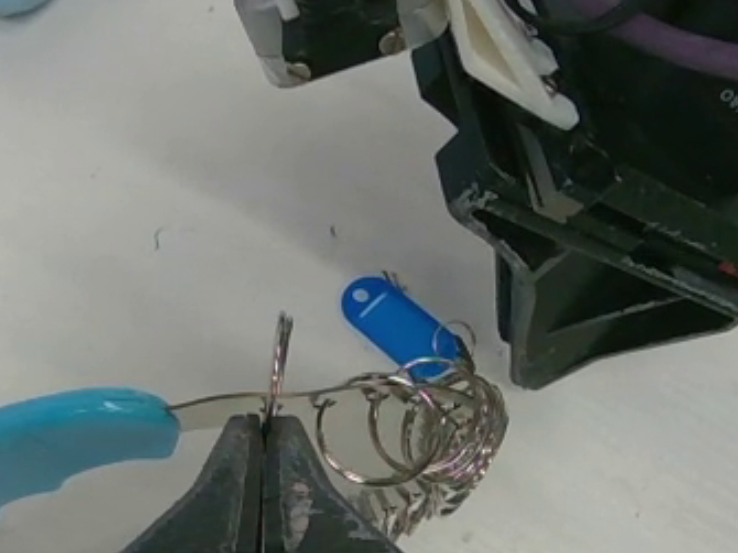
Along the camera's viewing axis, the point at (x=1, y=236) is 12.6 inches out.
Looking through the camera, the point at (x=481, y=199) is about 7.8 inches away.
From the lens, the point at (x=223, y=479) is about 4.3 inches away.
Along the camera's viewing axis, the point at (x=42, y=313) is 12.1 inches out.
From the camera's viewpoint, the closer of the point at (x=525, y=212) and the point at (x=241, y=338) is the point at (x=525, y=212).
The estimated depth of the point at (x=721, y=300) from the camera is 9.2 inches.
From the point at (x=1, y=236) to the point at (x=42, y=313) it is 1.5 inches.
